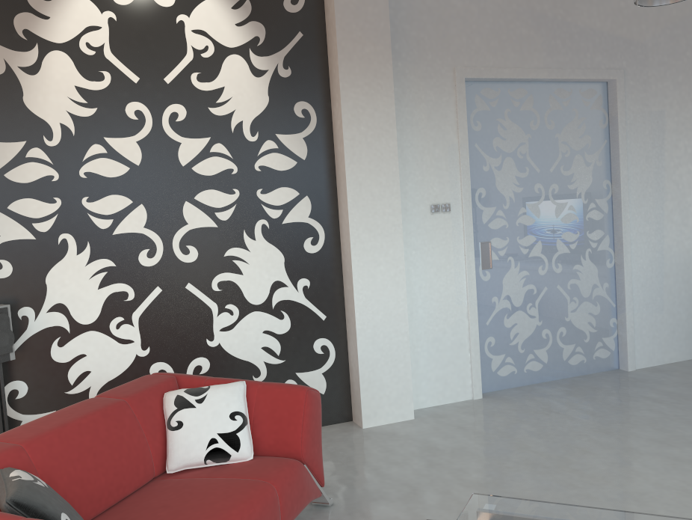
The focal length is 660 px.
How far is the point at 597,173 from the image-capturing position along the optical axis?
5.60 meters

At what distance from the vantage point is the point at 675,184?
5779mm

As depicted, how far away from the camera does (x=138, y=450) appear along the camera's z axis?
117 inches

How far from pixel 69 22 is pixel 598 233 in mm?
4333

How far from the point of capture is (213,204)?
4.43m

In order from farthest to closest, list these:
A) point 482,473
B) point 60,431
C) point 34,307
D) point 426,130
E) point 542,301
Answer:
point 542,301 > point 426,130 > point 34,307 > point 482,473 > point 60,431

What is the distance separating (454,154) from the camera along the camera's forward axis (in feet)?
16.5

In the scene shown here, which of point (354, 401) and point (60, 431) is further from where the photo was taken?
point (354, 401)

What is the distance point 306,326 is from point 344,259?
549mm

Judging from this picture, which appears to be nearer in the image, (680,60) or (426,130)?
(426,130)

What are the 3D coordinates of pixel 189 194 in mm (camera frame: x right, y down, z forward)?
(-1032, -429, 4375)

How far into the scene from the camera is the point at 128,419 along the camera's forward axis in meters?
2.99

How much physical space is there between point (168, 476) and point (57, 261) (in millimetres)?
1754

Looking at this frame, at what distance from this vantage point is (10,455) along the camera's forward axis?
2.43m

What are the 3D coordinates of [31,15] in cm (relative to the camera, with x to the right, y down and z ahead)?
(-190, -148, 401)

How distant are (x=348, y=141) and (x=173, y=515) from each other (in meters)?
2.74

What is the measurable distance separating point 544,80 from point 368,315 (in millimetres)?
2444

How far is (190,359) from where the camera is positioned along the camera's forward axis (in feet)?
14.5

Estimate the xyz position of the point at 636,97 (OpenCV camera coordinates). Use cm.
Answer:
(246, -138, 560)

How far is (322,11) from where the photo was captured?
4628 millimetres

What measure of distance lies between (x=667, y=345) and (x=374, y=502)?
3617 mm

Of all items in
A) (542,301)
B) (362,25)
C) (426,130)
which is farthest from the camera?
(542,301)

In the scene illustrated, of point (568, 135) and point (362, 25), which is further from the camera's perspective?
point (568, 135)
